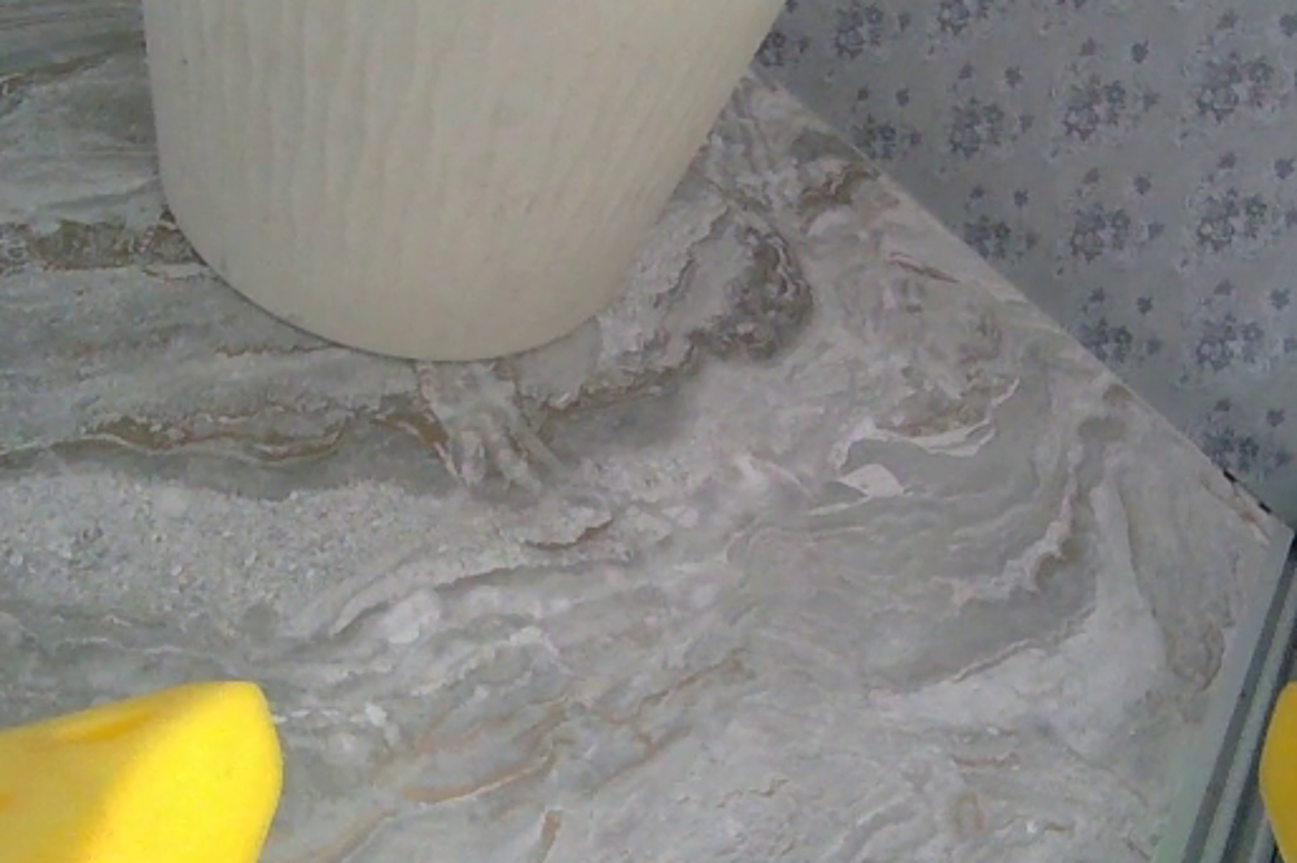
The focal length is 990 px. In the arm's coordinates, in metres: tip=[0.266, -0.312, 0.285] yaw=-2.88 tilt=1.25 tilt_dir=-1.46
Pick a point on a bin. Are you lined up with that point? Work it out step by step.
Bin: pixel (442, 92)
Spot straight below the gripper: below the picture
Error right in the picture ≈ -0.064 m
Error up in the picture ≈ 0.238 m
Picture right, in the arm's axes = (cos(yaw), sin(yaw)) = (cos(-2.88), sin(-2.88)) = (-0.966, -0.259)
Picture up, in the arm's axes = (-sin(yaw), cos(yaw)) = (0.259, -0.966)
Move = error right · picture right + error up · picture up = -0.064 · (-0.966, -0.259) + 0.238 · (0.259, -0.966) = (0.123, -0.213) m
Target = tip + move = (0.266, -0.312) + (0.123, -0.213) = (0.389, -0.525) m
Distance to move = √(0.123² + (-0.213)²) = 0.246 m
Lined up (within 0.02 m)? 0.246 ≥ 0.02, so no
